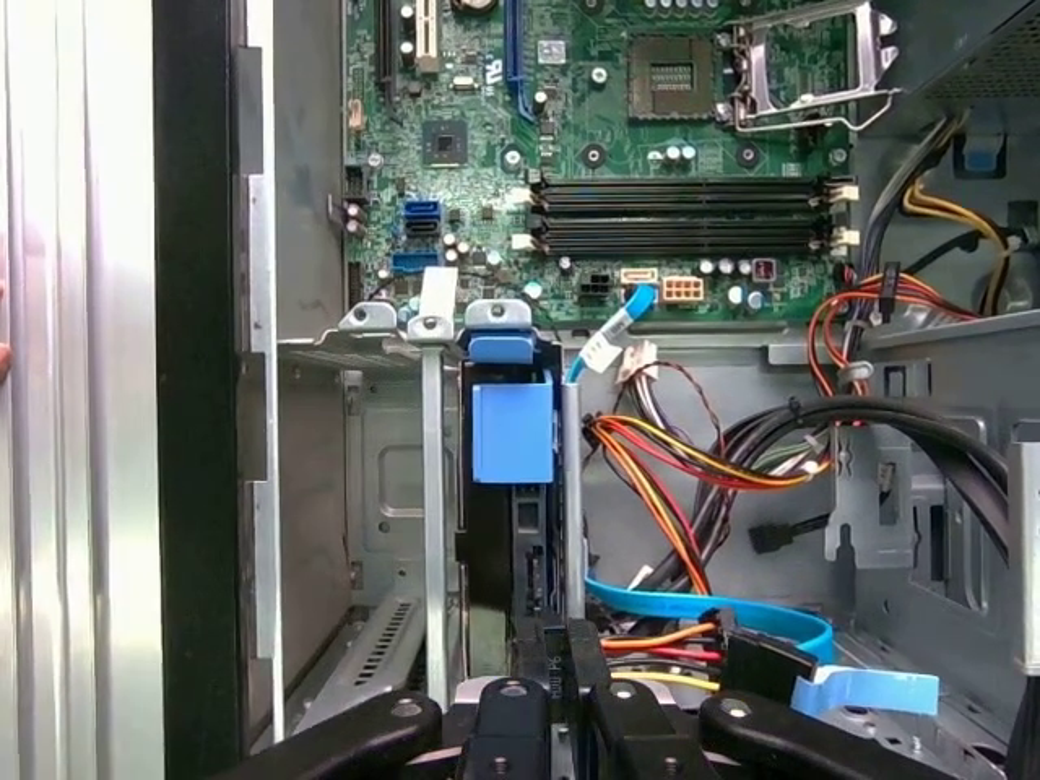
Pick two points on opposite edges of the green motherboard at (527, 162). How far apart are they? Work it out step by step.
True span ~ 24.3 cm
Opposite edges: (346, 162), (847, 162)
Span in the image = 847 - 346 = 501 px
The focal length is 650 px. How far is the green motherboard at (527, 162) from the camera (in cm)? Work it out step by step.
Depth = focal length * true span / span in the image = 650 * 24.3 / 501 = 31.5 cm
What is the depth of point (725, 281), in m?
0.310
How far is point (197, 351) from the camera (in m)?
0.153
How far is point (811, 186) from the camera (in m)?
0.304
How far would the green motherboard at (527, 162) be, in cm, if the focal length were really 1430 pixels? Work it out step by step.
Depth = focal length * true span / span in the image = 1430 * 24.3 / 501 = 69.4 cm
